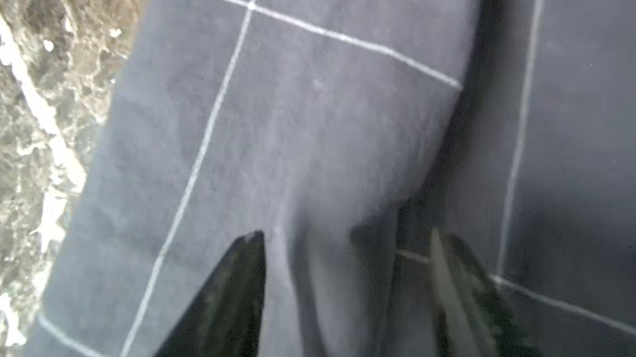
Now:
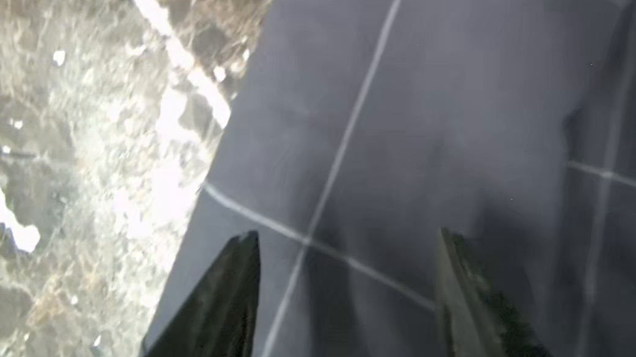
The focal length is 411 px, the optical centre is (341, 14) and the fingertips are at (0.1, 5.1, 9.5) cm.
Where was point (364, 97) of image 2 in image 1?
[186, 201]
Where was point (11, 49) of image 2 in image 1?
out of view
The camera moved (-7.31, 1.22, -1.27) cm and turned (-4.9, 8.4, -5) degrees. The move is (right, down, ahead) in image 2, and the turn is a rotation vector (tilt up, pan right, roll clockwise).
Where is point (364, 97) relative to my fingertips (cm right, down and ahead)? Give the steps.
Same point in image 1: (186, 201)
Lens distortion: small
Without the rotation = (186, 201) rotated by (4.9, -8.4, 5) degrees = (104, 154)
Disparity in x = 104 - 364 = -260 px
Pixels from centre = 104 - 341 = -237 px
Depth = (focal length * move right - pixels from centre * move ahead) / disparity = (411 * (-7.31) - (-237) * (-1.27)) / (-260) = (-3004.41 - 300.99) / (-260) = -3305.4 / (-260) = 12.7 cm
Right of the camera ~ 0.7 cm
Down from the camera ~ 2.4 cm
From the fingertips = (right, down, depth) - fingertips = (0.7, 2.4, 12.7) - (0.1, 5.1, 9.5) = (0.6, -2.7, 3.2) cm
Between the fingers? no
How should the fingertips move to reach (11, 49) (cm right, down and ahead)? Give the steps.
Same point in image 1: out of view, so can't triangulate
Estimated depth ~ 16.3 cm
Right of the camera = (x - centre x) * depth / focal length = (11 - 341) * 16.3 / 411 = -13.1 cm
Down from the camera = (y - centre y) * depth / focal length = (49 - 14) * 16.3 / 411 = 1.4 cm
From the fingertips = (right, down, depth) - fingertips = (-13.1, 1.4, 16.3) - (0.1, 5.1, 9.5) = (-13.2, -3.7, 6.8) cm
Between the fingers? no
